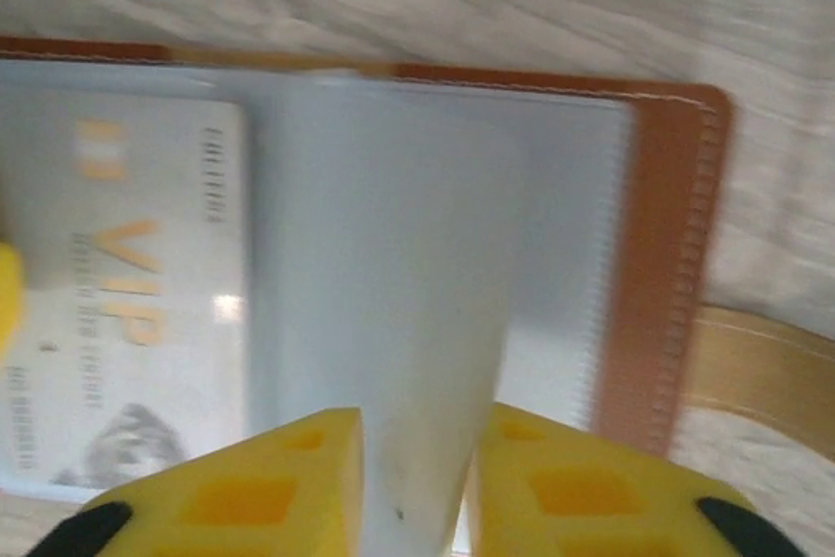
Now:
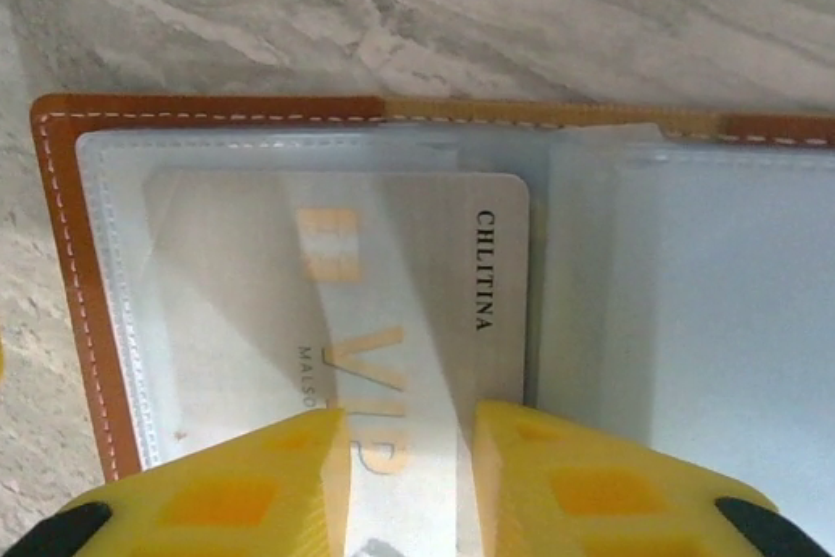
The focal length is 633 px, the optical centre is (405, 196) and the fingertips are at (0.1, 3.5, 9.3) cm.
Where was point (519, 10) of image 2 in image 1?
[385, 0]
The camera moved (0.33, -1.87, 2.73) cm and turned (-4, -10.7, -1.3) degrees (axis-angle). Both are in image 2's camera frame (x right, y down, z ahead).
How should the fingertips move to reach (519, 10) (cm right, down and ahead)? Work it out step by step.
Match in image 1: (385, 0)
Lens distortion: small
Corrected for the turn = (385, 0) rotated by (4, 10.7, 1.3) degrees = (510, -52)
Parallax in y = -52 − 10 = -62 px
Pixels from centre = -52 − 196 = -248 px
Depth = (focal length × move down − pixels from centre × move ahead) / parallax = (633 × (-1.87) − (-248) × 2.73) / (-62) = (-1183.71 − (-677.04)) / (-62) = -506.67 / (-62) = 8.2 cm
Right of the camera = (x − centre x) × depth / focal length = (519 − 405) × 8.2 / 633 = 1.5 cm
Down from the camera = (y − centre y) × depth / focal length = (10 − 196) × 8.2 / 633 = -2.4 cm
From the fingertips = (right, down, depth) − fingertips = (1.5, -2.4, 8.2) − (0.1, 3.5, 9.3) = (1.4, -5.9, -1.1) cm
Would the fingertips close on that exact spot? no
